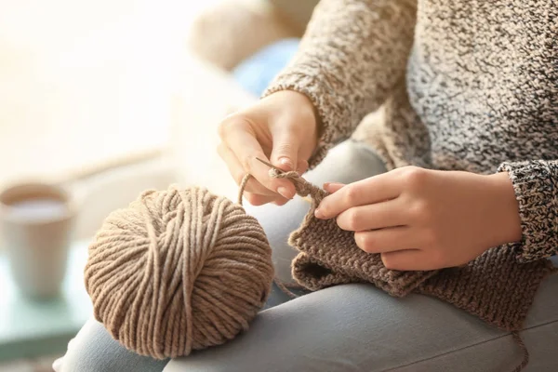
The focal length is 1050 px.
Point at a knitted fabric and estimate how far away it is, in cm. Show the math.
Pixel: (458, 285)
Endpoints: (290, 240), (533, 298)
Size in pixels = √((533 - 290)² + (298 - 240)²) = 250 px
Actual size ≈ 17.5 cm
Depth = focal length · actual size / size in pixels = 1050 · 17.5 / 250 = 73.5 cm
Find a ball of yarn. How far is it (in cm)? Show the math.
Pixel: (178, 272)
Endpoints: (90, 297), (269, 246)
Size in pixels = √((269 - 90)² + (297 - 246)²) = 186 px
Actual size ≈ 12.0 cm
Depth = focal length · actual size / size in pixels = 1050 · 12.0 / 186 = 67.7 cm
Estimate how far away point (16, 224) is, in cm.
99.2
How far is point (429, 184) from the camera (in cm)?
70.1
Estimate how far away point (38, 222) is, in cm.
99.6
